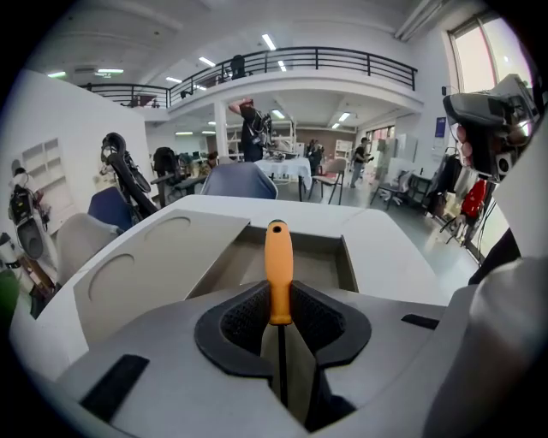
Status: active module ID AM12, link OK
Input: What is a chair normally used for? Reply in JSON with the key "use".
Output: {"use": "sitting on"}
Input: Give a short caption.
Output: Gripper holding a screwdriver in a busy workspace
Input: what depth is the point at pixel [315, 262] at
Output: 18.0 centimetres.
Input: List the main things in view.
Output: Screwdriver, gripper, white table, chairs, people, railing
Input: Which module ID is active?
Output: AM12
